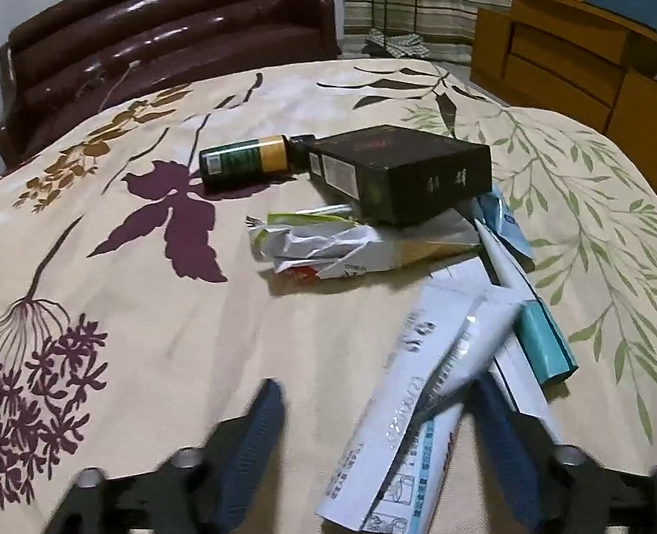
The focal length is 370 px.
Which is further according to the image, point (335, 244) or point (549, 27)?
point (549, 27)

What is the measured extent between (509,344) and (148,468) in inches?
5.40

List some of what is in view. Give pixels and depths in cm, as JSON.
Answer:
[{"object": "black box", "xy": [402, 174], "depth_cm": 13.0}, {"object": "crumpled wrapper", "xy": [337, 249], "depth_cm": 14.5}, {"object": "green-yellow bottle", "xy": [243, 161], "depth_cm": 19.8}, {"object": "flowered tablecloth", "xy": [74, 261], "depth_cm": 18.2}, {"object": "dark brown sofa", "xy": [164, 34], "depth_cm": 164.2}, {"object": "teal-capped tube", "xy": [545, 342], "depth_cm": 10.9}]

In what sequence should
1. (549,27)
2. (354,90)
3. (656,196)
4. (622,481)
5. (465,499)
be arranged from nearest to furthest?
(622,481) → (465,499) → (656,196) → (354,90) → (549,27)

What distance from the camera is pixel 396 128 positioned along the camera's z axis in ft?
0.626

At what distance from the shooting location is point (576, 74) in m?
1.123

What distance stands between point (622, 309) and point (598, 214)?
70 mm

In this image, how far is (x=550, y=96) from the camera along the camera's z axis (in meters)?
1.328

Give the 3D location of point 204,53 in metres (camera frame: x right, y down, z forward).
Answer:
(-0.680, -1.110, 1.596)

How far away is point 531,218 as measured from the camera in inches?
6.77

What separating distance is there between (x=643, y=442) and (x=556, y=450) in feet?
0.235

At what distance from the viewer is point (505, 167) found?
206 mm

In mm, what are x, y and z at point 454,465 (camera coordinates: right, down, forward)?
(39, 63, 99)

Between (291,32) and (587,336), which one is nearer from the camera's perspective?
(587,336)

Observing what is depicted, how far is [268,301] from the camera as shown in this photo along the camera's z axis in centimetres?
15.1

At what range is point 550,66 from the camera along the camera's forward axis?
1251 millimetres

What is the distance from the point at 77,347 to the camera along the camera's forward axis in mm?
141

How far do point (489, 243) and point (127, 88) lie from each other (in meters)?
1.852
